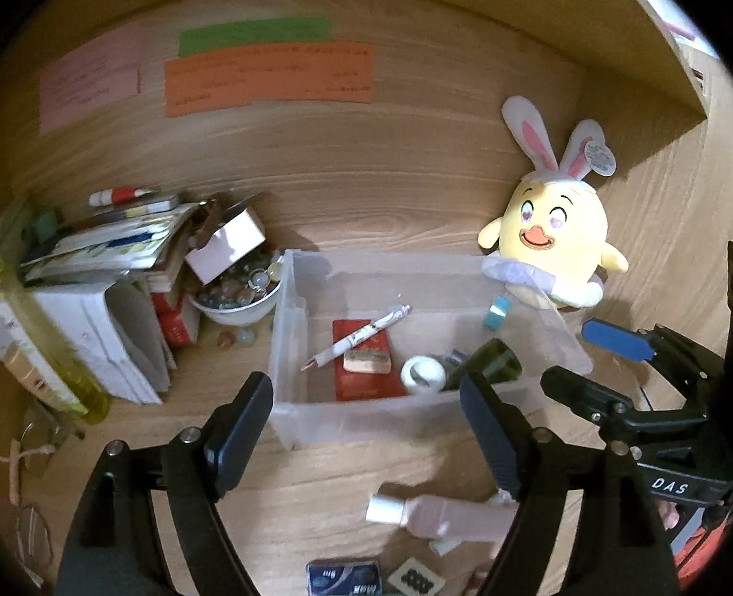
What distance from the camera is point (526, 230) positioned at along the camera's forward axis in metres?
0.314

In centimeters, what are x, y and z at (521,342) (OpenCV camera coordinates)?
(17.2, 5.0, 29.0)

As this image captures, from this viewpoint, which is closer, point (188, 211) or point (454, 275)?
point (188, 211)

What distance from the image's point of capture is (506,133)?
309 millimetres

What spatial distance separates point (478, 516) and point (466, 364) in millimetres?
123

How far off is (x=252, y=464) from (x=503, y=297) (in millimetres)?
301

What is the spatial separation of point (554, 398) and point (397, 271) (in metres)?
0.202

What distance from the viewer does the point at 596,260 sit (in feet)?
0.896

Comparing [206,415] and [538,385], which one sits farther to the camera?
[206,415]

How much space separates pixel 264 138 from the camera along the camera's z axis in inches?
9.80

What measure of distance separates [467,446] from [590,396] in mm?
141

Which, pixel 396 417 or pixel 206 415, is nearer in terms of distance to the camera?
pixel 396 417

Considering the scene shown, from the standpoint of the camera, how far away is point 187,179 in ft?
0.805

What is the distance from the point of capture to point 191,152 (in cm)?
22.9

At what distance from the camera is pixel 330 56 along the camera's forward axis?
209mm

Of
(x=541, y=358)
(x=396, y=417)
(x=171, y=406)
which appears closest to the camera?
(x=396, y=417)

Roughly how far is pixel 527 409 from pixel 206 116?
415 mm

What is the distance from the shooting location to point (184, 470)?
0.055 metres

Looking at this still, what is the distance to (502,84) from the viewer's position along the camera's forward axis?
261 mm

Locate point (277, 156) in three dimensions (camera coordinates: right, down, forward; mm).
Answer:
(-91, -145, 265)

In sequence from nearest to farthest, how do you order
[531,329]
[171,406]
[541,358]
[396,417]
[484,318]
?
[396,417] → [171,406] → [541,358] → [531,329] → [484,318]

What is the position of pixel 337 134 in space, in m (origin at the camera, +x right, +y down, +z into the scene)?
(-0.030, -0.169, 0.269)

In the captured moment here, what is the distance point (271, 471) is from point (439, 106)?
0.391m
